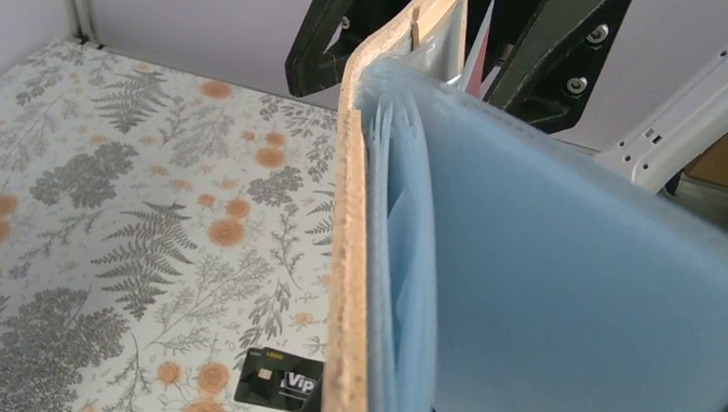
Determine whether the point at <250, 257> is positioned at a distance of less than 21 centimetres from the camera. no
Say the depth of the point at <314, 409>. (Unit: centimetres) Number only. 7.0
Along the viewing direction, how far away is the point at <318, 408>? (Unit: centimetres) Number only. 7.0
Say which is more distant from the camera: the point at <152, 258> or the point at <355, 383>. point at <152, 258>
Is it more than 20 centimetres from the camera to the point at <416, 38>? no
